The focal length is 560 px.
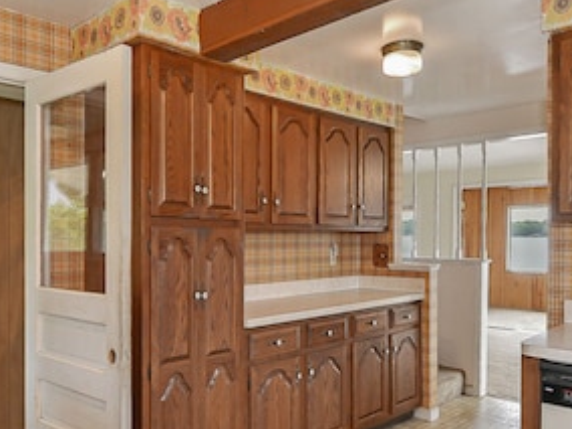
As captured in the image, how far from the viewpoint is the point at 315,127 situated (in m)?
3.65

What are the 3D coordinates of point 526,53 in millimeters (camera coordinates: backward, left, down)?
(-3173, -1333, -882)

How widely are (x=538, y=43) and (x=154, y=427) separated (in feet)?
8.86

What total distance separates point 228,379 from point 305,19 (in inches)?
64.1

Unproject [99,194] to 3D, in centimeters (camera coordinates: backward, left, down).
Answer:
(-231, 77, -8)

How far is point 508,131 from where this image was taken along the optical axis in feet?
14.8

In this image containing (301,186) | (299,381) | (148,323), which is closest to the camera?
(148,323)

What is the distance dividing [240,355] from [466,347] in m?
2.70

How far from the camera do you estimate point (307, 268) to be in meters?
4.00

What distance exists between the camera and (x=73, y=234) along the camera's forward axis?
239 cm

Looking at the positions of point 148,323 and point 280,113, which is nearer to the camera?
point 148,323

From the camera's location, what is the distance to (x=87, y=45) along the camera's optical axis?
2648mm

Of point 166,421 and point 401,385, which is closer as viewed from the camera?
point 166,421

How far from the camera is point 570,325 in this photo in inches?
99.6

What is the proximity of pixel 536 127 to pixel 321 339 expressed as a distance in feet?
8.25

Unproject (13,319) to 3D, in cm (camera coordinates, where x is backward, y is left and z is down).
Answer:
(-351, 175, 68)

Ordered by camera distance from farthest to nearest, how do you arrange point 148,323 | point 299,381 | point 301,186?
point 301,186
point 299,381
point 148,323

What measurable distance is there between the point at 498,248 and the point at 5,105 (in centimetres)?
870

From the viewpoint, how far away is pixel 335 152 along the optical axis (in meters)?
3.79

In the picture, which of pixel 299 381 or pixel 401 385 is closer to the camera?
pixel 299 381

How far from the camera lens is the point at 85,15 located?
2.61 m

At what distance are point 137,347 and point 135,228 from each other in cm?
49

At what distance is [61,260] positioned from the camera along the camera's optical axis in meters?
2.37
